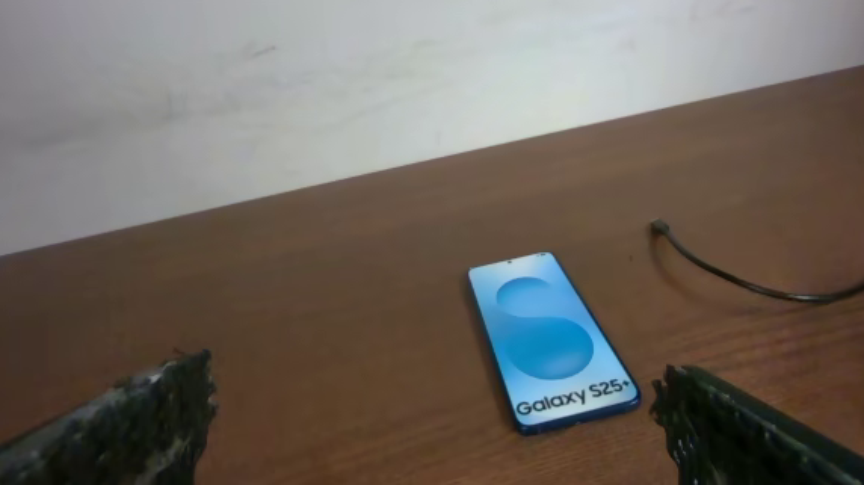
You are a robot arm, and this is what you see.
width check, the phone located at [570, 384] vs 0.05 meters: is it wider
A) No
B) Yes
B
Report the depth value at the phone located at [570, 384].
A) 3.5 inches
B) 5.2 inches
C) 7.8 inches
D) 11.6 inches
D
